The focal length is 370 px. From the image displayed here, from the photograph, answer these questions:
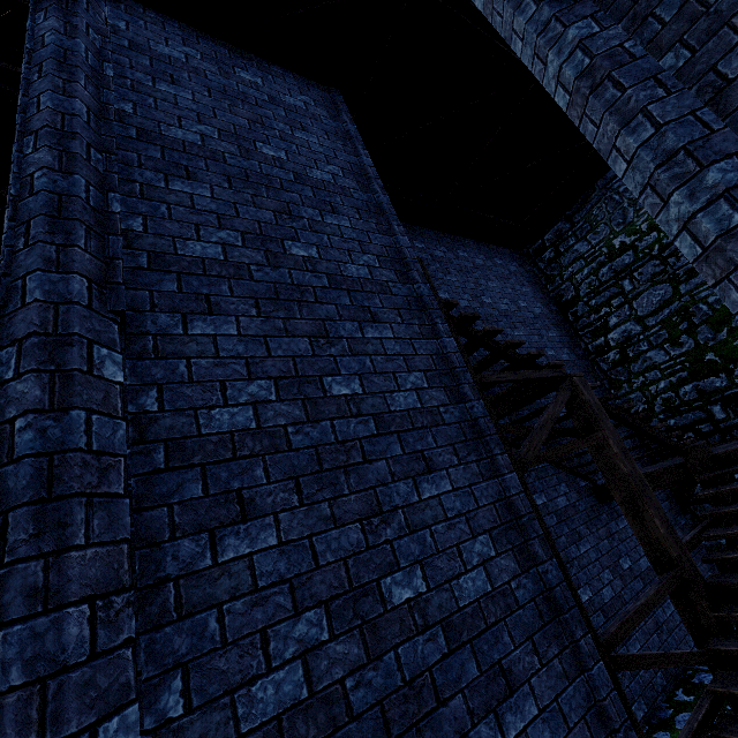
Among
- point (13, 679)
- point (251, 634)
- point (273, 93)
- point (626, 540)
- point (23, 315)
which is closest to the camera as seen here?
point (13, 679)

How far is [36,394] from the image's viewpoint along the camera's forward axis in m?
1.54

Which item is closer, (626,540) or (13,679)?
(13,679)

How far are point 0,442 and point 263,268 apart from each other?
2202 millimetres

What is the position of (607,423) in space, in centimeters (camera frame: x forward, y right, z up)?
(496, 320, -74)

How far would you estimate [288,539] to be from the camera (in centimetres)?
226

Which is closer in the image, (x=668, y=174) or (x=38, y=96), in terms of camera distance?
(x=668, y=174)

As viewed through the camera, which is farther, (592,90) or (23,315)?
(592,90)

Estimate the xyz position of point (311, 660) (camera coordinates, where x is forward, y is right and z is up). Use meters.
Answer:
(2.01, -0.31, -1.59)

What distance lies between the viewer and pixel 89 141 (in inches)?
94.0

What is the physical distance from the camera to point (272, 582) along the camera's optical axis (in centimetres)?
210

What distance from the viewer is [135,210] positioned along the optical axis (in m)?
2.90

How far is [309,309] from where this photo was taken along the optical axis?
3.28 meters

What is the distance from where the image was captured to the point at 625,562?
6.74 meters

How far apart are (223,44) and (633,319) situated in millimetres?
10135

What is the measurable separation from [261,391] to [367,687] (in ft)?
6.21

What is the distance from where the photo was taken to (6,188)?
4492 millimetres

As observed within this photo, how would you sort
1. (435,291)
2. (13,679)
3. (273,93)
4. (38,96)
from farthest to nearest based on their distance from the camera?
(273,93), (435,291), (38,96), (13,679)

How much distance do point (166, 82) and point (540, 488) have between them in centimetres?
781

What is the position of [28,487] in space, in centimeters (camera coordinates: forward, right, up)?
(139, -128, -44)

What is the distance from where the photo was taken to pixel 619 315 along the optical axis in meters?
9.55

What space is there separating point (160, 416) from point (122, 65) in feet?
12.5

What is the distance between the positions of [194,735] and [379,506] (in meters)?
1.48
